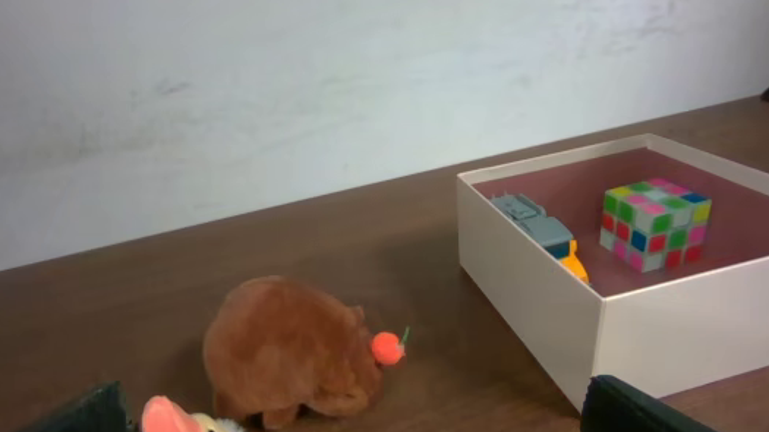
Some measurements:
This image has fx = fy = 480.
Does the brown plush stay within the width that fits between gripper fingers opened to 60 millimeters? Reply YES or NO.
NO.
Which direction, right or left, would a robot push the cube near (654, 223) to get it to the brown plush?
Left.
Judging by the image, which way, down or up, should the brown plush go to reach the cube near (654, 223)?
Up.
